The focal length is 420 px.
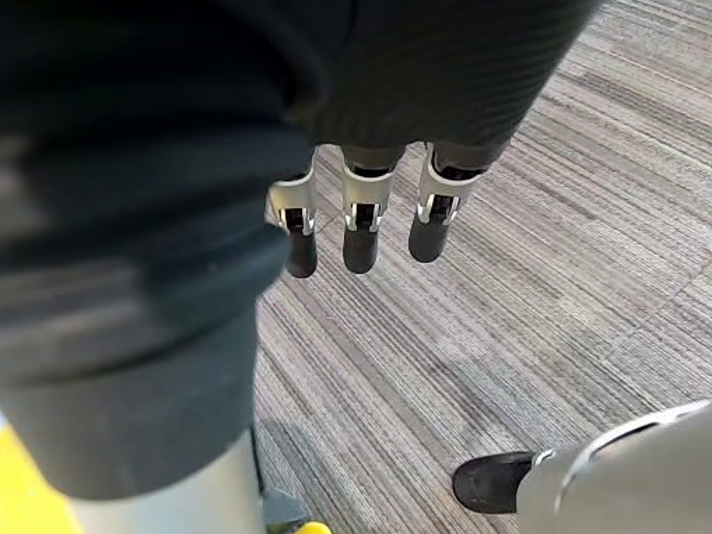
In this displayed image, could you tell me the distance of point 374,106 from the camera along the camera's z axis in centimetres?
7.6

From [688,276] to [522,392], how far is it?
0.814ft

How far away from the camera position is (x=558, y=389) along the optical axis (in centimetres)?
52.5

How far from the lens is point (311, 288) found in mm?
691

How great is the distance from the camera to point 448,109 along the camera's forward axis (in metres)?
0.079

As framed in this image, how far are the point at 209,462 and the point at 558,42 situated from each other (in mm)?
83

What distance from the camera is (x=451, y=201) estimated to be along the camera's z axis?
0.153 meters

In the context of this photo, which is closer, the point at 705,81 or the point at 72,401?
the point at 72,401

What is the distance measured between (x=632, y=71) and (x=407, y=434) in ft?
2.078

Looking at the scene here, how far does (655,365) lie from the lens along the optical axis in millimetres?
508

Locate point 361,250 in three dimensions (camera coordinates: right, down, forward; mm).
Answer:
(2, -7, 182)

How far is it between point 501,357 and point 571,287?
131mm

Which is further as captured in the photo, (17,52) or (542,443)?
(542,443)

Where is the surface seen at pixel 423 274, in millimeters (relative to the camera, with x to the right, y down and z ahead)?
(99, 12, 639)

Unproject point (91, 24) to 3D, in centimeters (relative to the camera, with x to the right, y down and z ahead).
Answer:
(-2.4, -2.2, 3.9)

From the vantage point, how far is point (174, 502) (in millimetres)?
59

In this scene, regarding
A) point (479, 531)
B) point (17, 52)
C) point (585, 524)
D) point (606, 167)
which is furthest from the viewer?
point (606, 167)

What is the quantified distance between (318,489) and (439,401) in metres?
0.204

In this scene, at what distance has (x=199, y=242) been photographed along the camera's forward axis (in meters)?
0.053

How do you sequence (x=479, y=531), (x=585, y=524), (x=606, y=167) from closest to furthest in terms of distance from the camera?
1. (x=585, y=524)
2. (x=479, y=531)
3. (x=606, y=167)

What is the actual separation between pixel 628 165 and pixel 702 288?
0.193m

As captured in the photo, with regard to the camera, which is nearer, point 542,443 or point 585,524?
point 585,524

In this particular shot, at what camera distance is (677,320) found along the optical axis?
521mm
